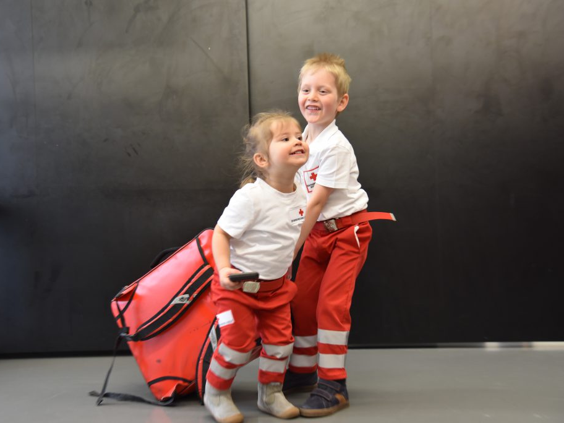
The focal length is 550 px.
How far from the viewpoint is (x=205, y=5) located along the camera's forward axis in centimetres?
269

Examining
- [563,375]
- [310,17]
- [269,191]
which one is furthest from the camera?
[310,17]

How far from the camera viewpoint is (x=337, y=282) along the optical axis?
75.5 inches

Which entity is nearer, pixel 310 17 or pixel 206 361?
pixel 206 361

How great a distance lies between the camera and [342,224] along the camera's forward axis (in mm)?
1988

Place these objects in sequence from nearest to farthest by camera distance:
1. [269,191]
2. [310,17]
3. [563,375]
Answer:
1. [269,191]
2. [563,375]
3. [310,17]

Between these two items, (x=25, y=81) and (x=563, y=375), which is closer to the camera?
(x=563, y=375)

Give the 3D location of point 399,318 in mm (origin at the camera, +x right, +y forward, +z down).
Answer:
(577, 2721, 529)

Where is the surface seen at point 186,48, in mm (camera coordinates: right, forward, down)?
(-472, 2706, -805)

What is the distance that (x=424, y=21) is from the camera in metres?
2.69

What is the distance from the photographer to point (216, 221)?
270 centimetres

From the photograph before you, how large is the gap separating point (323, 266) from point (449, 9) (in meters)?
1.49

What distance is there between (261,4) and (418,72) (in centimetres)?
84

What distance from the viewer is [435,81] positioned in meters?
2.71

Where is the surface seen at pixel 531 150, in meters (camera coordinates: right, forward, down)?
(1.22, 2.71, -0.30)

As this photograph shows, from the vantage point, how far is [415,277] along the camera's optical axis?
2719 mm

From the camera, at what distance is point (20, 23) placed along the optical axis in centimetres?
272

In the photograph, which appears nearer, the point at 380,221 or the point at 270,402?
the point at 270,402

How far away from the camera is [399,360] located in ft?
8.21

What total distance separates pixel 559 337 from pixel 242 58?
206 centimetres

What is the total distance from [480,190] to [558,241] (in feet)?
1.47

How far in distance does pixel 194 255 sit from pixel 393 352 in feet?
3.89

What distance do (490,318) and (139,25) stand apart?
2251 millimetres
